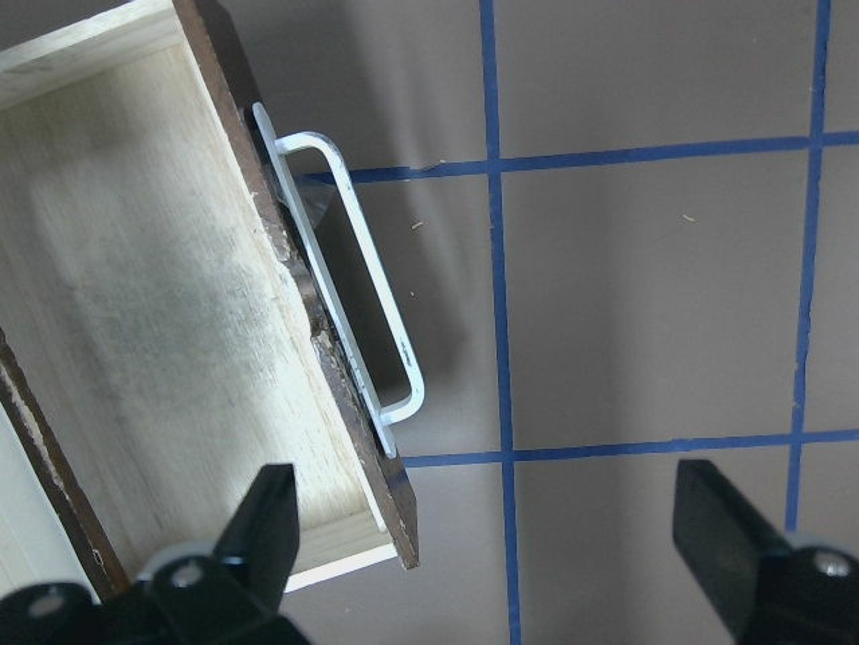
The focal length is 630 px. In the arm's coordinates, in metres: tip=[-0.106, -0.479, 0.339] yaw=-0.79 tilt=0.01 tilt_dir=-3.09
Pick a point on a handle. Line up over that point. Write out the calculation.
Handle: pixel (282, 147)
Where the gripper would land: (466, 279)
Gap right in the image ~ -0.093 m
Gap up in the image ~ 0.092 m
Image right, in the arm's axes = (cos(yaw), sin(yaw)) = (cos(-0.79), sin(-0.79)) = (0.704, -0.710)
Image up, in the arm's axes = (-sin(yaw), cos(yaw)) = (0.710, 0.704)
Move = gap right * image right + gap up * image up = -0.093 * (0.704, -0.710) + 0.092 * (0.710, 0.704) = (0.000, 0.131) m
Target = tip + move = (-0.106, -0.479) + (0.000, 0.131) = (-0.106, -0.348) m
Length of the move = sqrt(0.000**2 + 0.131**2) = 0.131 m
Lined up before moving (within 0.02 m)? 0.131 >= 0.02, so no
